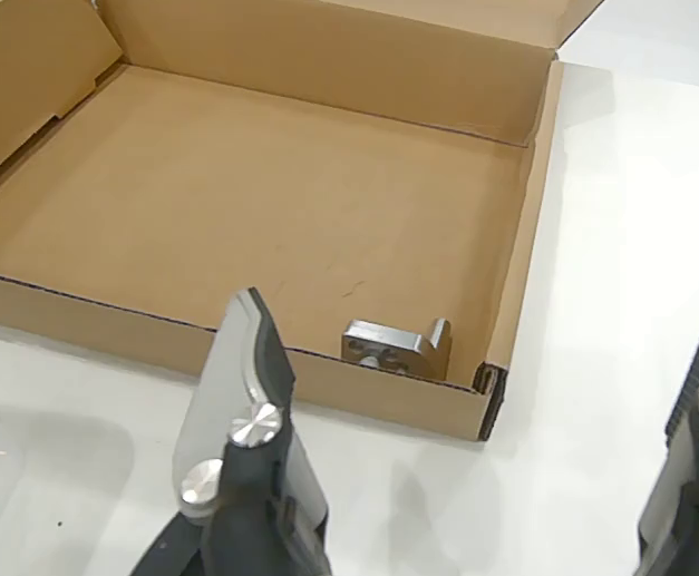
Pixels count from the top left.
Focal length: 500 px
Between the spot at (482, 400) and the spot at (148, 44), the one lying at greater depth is the spot at (148, 44).
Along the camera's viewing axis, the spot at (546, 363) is 27.0 cm out.
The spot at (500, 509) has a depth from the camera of 22.3 cm.
